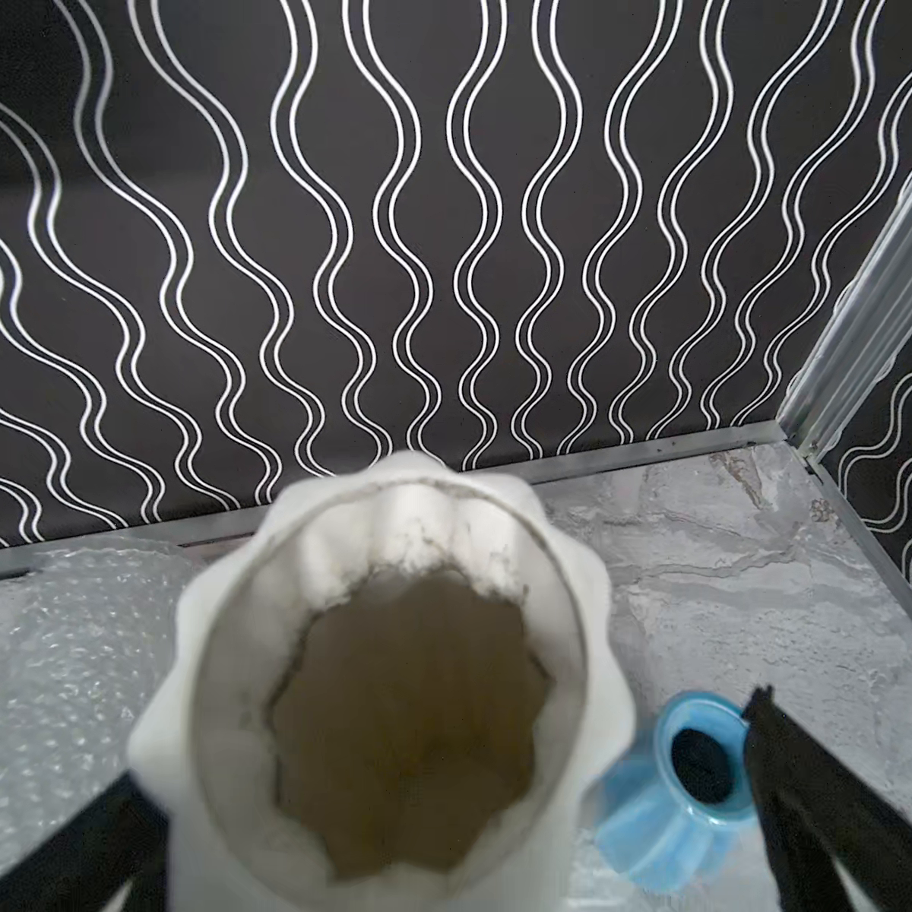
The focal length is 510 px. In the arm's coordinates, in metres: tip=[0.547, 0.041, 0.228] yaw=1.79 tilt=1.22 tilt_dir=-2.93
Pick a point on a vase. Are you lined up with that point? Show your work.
Vase: at (674, 793)
Where the gripper would land if lowered vertically: (492, 879)
Error right in the picture ≈ 0.056 m
Error up in the picture ≈ 0.008 m
Picture right, in the arm's axes = (cos(yaw), sin(yaw)) = (cos(1.79), sin(1.79)) = (-0.217, 0.976)
Picture up, in the arm's axes = (-sin(yaw), cos(yaw)) = (-0.976, -0.217)
Move = error right × picture right + error up × picture up = 0.056 × (-0.217, 0.976) + 0.008 × (-0.976, -0.217) = (-0.020, 0.053) m
New position = tip + move = (0.547, 0.041) + (-0.020, 0.053) = (0.527, 0.094) m
Length of the move = √((-0.020)² + 0.053²) = 0.057 m
Lined up (within 0.02 m)? 0.057 ≥ 0.02, so no
